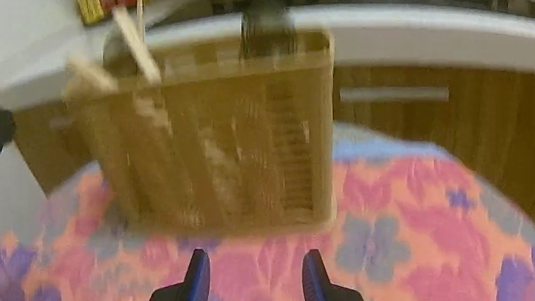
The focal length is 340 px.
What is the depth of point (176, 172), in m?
0.239
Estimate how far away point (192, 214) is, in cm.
26.7
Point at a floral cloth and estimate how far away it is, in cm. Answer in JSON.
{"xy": [439, 255], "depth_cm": 22.8}
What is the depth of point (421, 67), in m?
0.359
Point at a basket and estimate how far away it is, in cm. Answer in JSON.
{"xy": [227, 146], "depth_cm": 21.8}
